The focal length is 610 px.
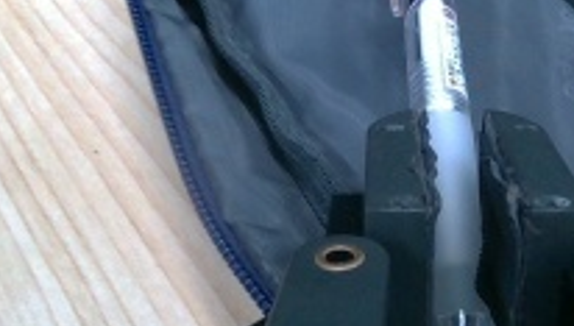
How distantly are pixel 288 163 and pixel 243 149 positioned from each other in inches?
0.41

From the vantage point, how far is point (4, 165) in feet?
0.55

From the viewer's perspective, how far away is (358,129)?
0.14 metres

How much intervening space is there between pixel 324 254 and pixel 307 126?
0.226 ft

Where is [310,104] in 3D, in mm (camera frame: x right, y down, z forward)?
(6, -13, 139)

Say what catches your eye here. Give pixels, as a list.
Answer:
- clear pen [436, 87]

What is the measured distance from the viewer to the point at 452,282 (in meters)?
0.08

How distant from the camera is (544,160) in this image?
78 millimetres

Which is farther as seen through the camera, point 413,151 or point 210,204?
point 210,204

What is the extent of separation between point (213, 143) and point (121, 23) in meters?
0.08

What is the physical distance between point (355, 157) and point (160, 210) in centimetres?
5.1

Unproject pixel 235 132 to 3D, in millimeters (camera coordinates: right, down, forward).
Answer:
(-10, -6, 127)

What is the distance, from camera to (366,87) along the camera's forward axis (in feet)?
0.47

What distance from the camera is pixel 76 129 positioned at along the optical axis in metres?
0.17

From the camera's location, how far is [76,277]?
15.1 cm

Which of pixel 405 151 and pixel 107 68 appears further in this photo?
pixel 107 68

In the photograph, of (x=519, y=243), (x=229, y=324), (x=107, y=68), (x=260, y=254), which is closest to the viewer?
(x=519, y=243)

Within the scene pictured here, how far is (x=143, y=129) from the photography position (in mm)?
166
